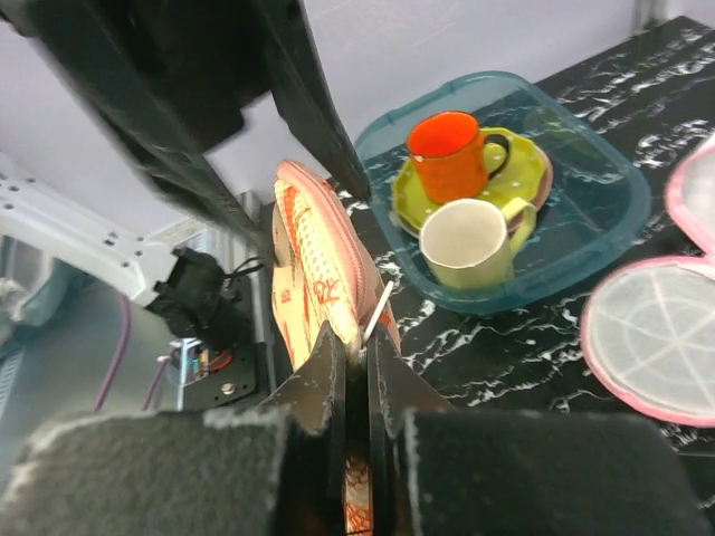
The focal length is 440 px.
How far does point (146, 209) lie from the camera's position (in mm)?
778

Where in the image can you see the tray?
(592,168)

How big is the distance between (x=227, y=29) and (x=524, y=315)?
39.2 centimetres

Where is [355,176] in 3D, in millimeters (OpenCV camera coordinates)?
(-3, -46, 210)

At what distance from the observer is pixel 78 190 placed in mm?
727

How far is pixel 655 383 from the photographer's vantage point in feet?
1.214

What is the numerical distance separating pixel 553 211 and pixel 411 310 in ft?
0.694

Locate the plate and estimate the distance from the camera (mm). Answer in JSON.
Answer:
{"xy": [531, 168], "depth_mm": 545}

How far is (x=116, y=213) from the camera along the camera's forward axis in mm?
773

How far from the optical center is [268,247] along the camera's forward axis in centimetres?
18.8

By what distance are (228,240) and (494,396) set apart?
49.5 centimetres

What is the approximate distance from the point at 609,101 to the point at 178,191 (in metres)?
0.632

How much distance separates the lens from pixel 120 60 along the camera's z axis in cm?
14.8

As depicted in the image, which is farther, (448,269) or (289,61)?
(448,269)

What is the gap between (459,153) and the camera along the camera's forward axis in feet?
1.628

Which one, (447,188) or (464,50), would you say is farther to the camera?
(464,50)

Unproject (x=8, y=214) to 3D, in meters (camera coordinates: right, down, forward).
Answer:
(-0.322, -0.053, 0.394)

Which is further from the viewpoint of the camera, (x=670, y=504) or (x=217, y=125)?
(x=217, y=125)

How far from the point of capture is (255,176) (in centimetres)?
78.2
